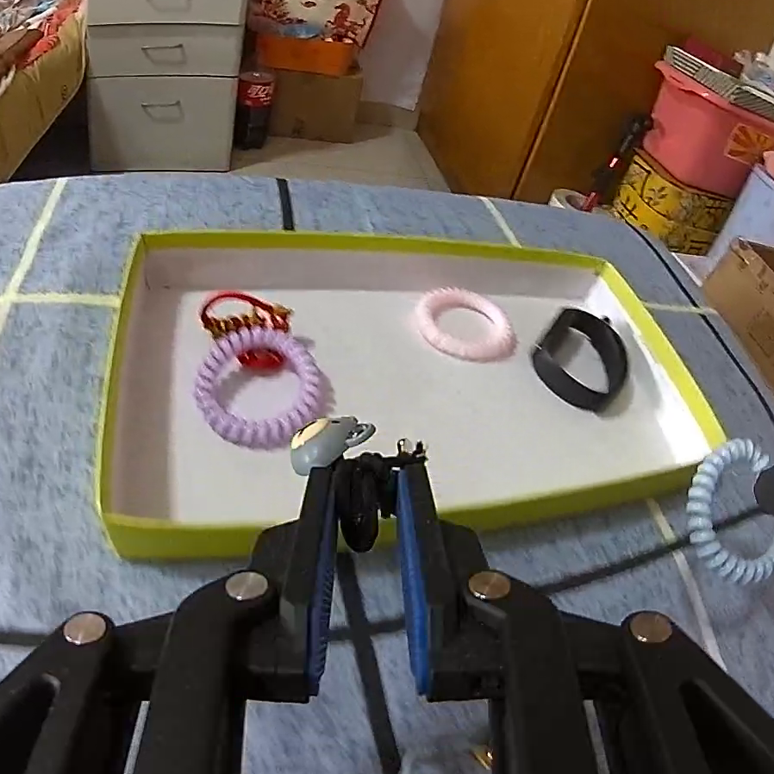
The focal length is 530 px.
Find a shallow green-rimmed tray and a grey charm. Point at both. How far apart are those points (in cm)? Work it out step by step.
Shallow green-rimmed tray: pixel (118, 356), depth ≈ 18.8 cm
Grey charm: pixel (326, 437), depth ≈ 12.9 cm
Difference across the image ≈ 8.7 cm
Depth difference = 18.8 − 12.9 = 5.9 cm
Total distance = √(difference across the image² + depth difference²) = √(8.7² + 5.9²) = 10.5 cm
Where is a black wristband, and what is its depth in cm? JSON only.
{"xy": [580, 359], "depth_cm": 28.3}
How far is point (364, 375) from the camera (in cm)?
24.3
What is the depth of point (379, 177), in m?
1.464
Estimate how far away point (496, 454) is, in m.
0.226
